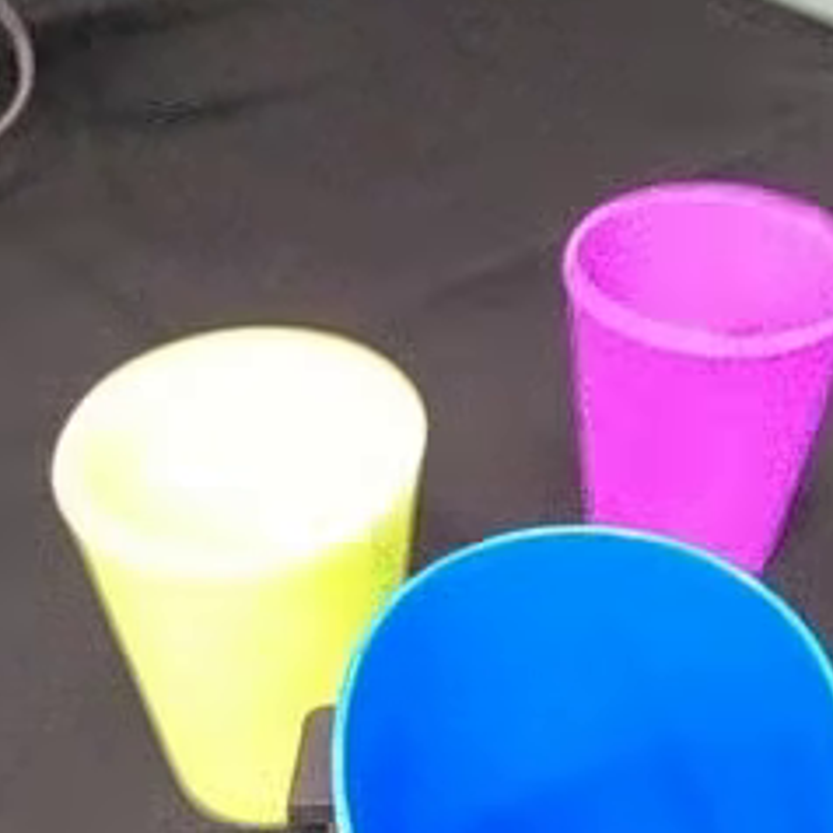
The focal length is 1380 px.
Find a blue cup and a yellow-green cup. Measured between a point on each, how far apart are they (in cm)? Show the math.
Blue cup: pixel (596, 740), depth ≈ 18.8 cm
Yellow-green cup: pixel (239, 470), depth ≈ 25.7 cm
Difference in the image plane ≈ 7.0 cm
Depth difference = 25.7 − 18.8 = 6.9 cm
Distance = √(difference in the image plane² + depth difference²) = √(7.0² + 6.9²) = 9.8 cm
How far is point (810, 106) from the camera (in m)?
0.54
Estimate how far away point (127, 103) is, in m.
0.53
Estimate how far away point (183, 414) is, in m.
0.26
